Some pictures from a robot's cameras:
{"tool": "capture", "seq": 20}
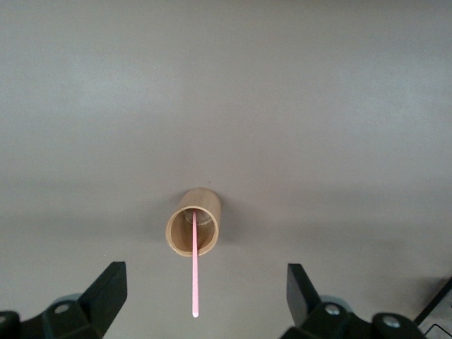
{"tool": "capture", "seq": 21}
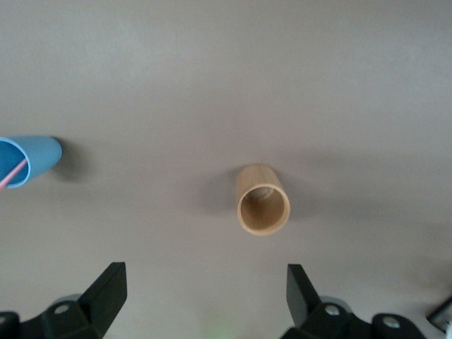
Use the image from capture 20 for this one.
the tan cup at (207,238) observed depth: 0.449 m
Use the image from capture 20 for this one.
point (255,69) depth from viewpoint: 0.491 m
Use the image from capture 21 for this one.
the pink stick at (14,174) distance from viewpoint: 0.440 m
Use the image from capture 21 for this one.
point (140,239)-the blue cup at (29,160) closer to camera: the blue cup at (29,160)
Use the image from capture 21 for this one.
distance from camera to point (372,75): 0.467 m
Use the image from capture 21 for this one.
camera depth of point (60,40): 0.462 m
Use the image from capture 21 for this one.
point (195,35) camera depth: 0.456 m
